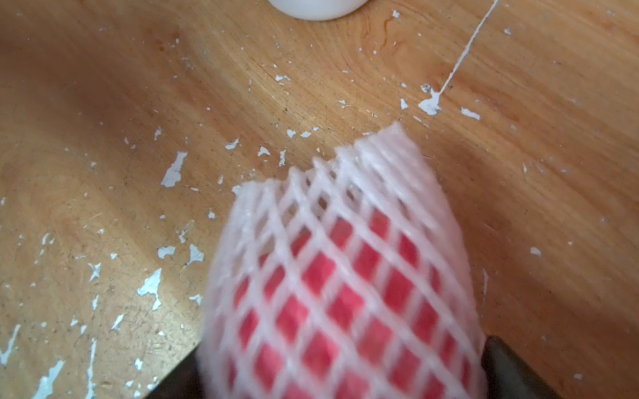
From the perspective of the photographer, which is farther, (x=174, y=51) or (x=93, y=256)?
(x=174, y=51)

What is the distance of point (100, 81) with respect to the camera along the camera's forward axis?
7.83 inches

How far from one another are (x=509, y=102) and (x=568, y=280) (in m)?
0.084

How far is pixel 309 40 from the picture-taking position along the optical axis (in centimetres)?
18.0

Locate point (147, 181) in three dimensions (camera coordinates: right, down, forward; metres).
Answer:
(-0.090, -0.010, 0.178)

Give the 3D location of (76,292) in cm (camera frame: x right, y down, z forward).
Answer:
(-11.7, 4.2, 17.1)

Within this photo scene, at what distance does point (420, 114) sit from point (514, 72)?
0.182ft

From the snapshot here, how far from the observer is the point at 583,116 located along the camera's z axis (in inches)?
5.61

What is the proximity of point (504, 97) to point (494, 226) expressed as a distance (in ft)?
0.210

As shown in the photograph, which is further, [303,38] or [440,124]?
[303,38]

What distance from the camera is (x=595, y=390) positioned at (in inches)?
4.75

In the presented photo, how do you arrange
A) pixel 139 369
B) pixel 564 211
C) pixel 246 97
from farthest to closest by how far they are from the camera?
1. pixel 246 97
2. pixel 139 369
3. pixel 564 211

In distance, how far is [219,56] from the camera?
18.9cm

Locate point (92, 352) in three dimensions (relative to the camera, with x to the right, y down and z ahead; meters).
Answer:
(-0.103, 0.065, 0.162)

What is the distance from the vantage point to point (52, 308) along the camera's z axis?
17.1 cm

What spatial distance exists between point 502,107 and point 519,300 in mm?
88

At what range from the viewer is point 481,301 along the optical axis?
0.135 meters

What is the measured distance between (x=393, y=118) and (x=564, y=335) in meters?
0.118

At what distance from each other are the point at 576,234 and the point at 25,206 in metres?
0.279

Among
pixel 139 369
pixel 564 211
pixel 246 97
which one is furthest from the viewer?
pixel 246 97

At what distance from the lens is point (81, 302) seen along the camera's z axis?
169mm

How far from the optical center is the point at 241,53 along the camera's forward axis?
186mm

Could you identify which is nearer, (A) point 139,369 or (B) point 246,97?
(A) point 139,369
